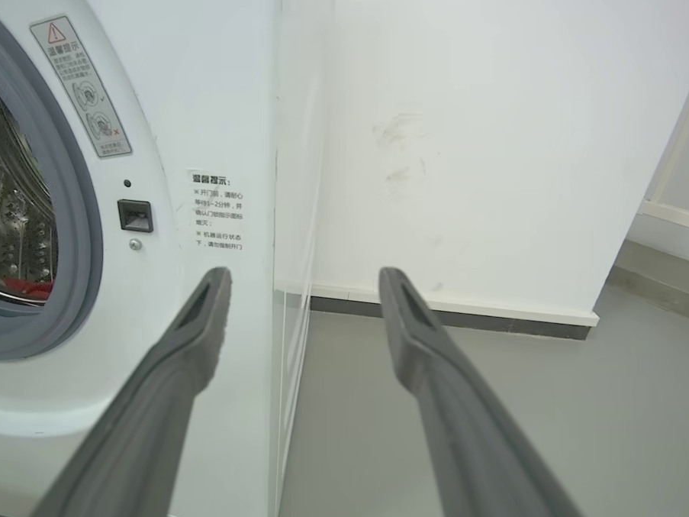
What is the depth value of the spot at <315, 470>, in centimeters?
60.3 centimeters
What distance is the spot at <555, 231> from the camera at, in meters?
0.871 meters
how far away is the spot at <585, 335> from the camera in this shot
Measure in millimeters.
988 millimeters
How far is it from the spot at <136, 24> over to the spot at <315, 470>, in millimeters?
633 millimeters
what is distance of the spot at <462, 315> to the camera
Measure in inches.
38.0 inches
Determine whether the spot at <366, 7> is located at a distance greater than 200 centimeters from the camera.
No
